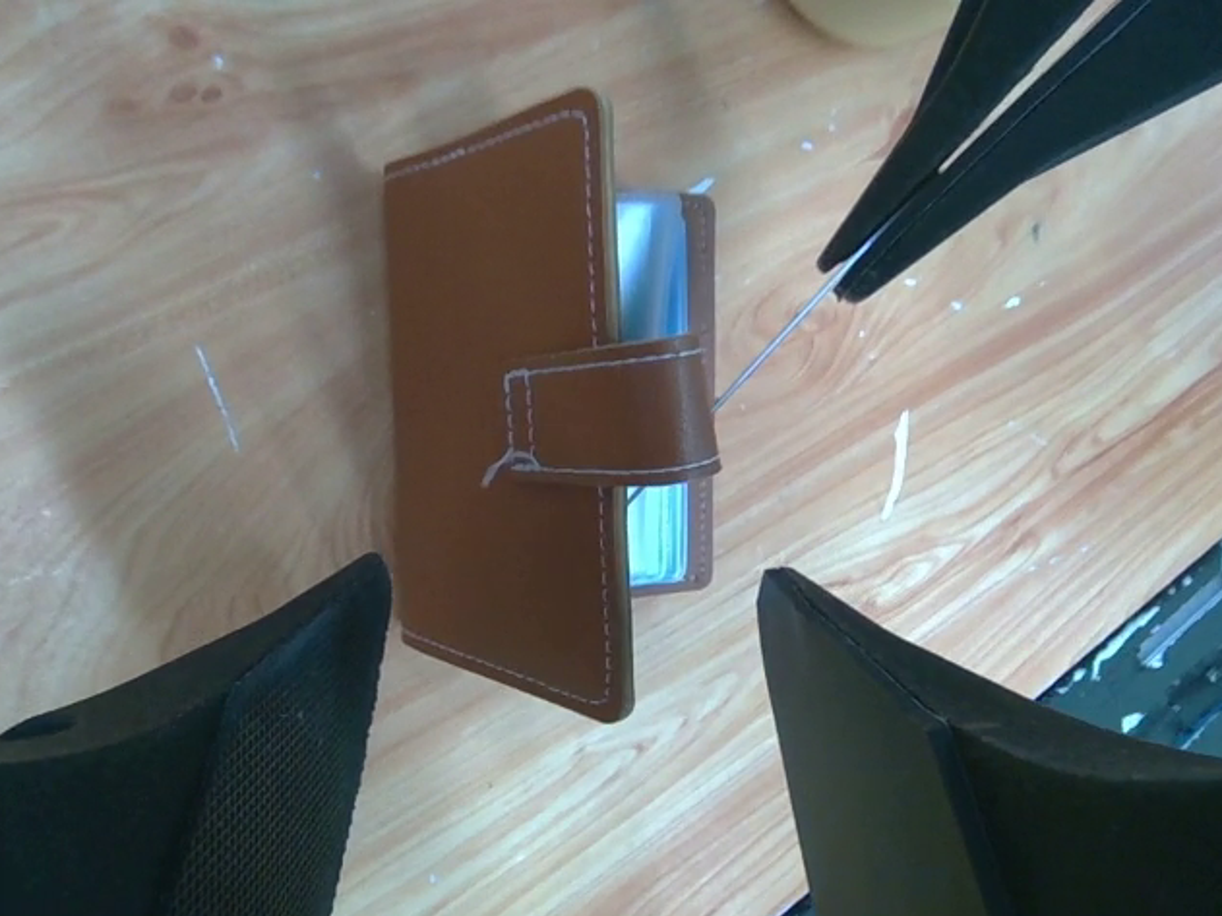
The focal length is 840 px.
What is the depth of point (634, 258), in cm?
18.2
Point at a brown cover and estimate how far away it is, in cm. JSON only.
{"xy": [549, 415], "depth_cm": 14.1}
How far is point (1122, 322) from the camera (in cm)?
30.2
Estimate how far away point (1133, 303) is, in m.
0.304
